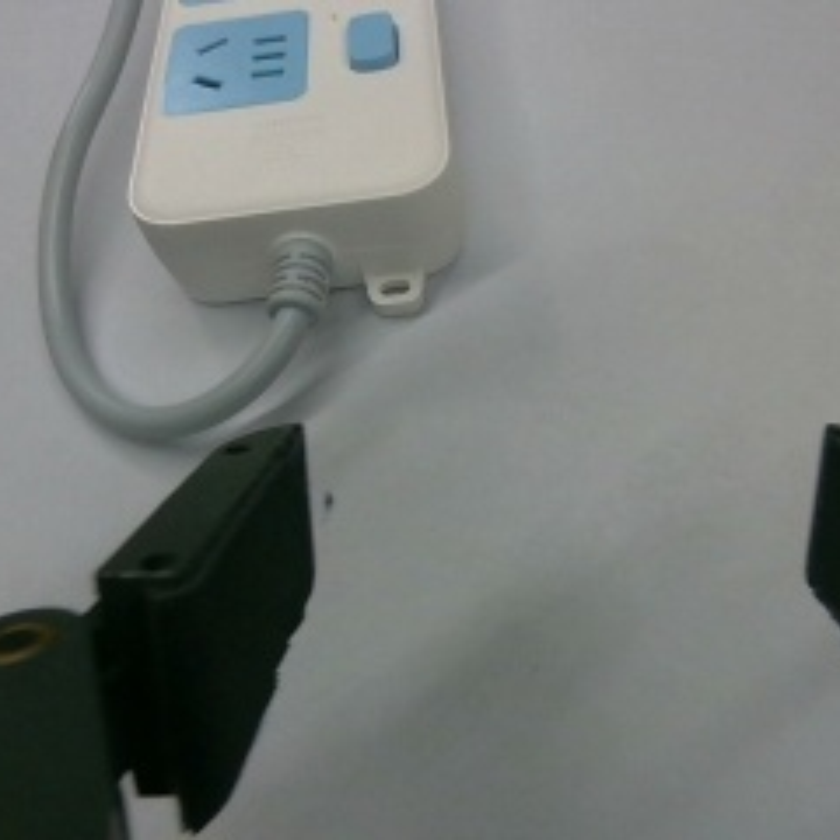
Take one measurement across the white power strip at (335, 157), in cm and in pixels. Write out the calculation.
True size ≈ 6.9 cm
Edge pixels: (138, 157), (449, 157)
Size in the image = 449 - 138 = 311 px
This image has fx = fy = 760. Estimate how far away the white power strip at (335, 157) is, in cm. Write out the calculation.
Distance from the camera = focal length × true size / size in the image = 760 × 6.9 / 311 = 16.9 cm
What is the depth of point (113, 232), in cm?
19.5
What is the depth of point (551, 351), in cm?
17.1
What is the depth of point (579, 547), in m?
0.15
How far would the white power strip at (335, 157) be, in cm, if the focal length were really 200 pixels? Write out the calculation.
Distance from the camera = focal length × true size / size in the image = 200 × 6.9 / 311 = 4.4 cm
